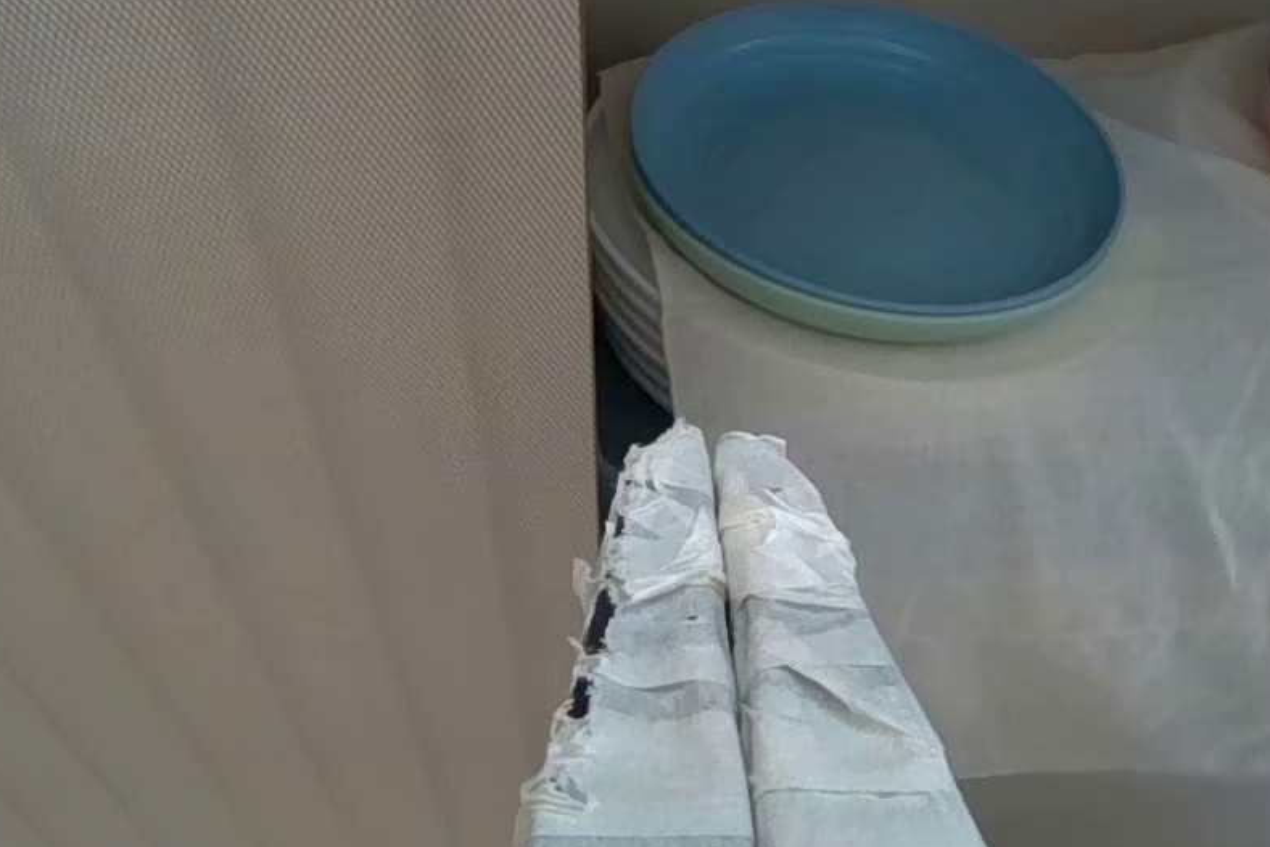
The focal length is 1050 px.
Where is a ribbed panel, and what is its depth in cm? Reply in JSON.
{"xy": [74, 422], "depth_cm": 27.5}
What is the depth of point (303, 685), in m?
0.382
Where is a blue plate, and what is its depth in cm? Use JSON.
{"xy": [871, 155], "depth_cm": 43.1}
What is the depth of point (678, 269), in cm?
37.2
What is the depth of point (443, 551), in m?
0.330
